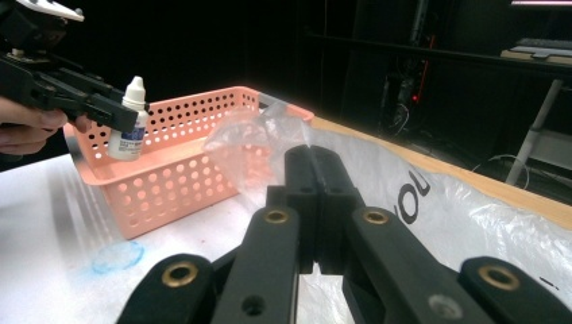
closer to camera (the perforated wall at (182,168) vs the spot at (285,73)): perforated wall at (182,168)
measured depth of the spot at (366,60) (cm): 152.4
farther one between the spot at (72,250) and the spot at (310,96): spot at (310,96)
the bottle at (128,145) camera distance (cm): 28.6
